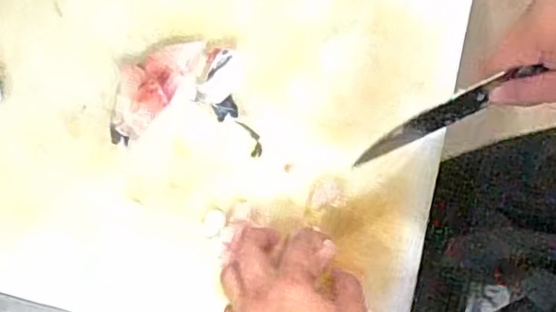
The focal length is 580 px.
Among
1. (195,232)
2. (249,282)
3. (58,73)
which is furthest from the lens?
(58,73)

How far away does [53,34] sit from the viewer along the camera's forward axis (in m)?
0.569

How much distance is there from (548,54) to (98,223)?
15.33 inches

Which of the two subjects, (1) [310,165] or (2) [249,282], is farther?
(1) [310,165]

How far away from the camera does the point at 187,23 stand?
1.855ft

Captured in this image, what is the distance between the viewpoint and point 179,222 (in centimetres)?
51.2

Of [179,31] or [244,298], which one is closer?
[244,298]

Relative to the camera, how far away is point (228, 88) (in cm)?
54.0

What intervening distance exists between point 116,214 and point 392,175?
250 mm

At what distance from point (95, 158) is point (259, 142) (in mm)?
152

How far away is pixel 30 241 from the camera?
51.1 cm

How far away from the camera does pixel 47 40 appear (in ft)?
1.862

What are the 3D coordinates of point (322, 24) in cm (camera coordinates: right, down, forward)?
(4.4, -13.0, 57.3)

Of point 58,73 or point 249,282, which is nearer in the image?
point 249,282

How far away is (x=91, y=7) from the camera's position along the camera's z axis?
0.574m

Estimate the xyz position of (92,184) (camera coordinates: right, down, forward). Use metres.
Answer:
(-0.168, 0.026, 0.525)

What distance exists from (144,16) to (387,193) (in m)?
0.291

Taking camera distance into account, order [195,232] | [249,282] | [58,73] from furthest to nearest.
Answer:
[58,73], [195,232], [249,282]

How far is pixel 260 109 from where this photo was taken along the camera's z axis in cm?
54.6

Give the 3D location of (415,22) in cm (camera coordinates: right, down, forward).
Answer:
(13.6, -13.2, 57.3)

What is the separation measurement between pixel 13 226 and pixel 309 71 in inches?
12.09

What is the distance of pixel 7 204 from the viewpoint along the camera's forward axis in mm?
528

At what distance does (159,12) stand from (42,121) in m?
0.154
